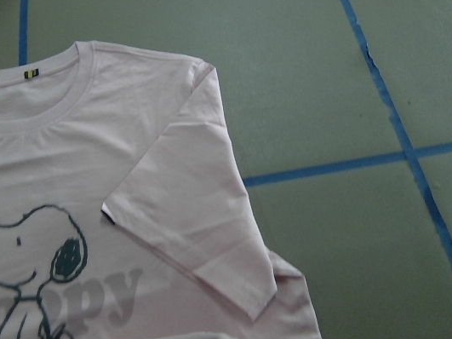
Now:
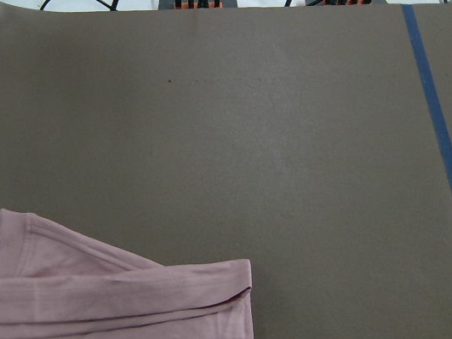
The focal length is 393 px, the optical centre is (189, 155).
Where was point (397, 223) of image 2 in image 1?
[311, 15]
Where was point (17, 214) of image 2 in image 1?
[85, 42]
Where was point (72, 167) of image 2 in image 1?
[113, 15]
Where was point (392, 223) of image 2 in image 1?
[308, 15]
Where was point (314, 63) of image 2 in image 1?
out of view
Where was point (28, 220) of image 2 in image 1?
[93, 44]
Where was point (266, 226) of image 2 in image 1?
[234, 27]
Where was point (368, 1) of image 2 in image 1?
out of view
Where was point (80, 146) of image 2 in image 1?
[115, 4]
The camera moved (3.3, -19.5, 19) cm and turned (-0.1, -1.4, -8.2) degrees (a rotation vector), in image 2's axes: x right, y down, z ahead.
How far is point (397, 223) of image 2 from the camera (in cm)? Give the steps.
Match in image 1: (311, 15)
Lens distortion: small
Without the rotation = (311, 15) rotated by (0.1, 1.4, 8.2) degrees = (341, 33)
Shift in y = 33 − 223 = -190 px
Pixels from centre = 33 − 155 = -122 px
Depth = (focal length × move down − pixels from centre × move ahead) / shift = (393 × (-19.5) − (-122) × 19) / (-190) = (-7663.5 − (-2318)) / (-190) = -5345.5 / (-190) = 28.1 cm
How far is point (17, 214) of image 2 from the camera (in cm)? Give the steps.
Match in image 1: (85, 42)
Lens distortion: small
Without the rotation = (85, 42) rotated by (0.1, 1.4, 8.2) degrees = (112, 29)
Shift in y = 29 − 214 = -185 px
Pixels from centre = 29 − 155 = -126 px
Depth = (focal length × move down − pixels from centre × move ahead) / shift = (393 × (-19.5) − (-126) × 19) / (-185) = (-7663.5 − (-2394)) / (-185) = -5269.5 / (-185) = 28.5 cm
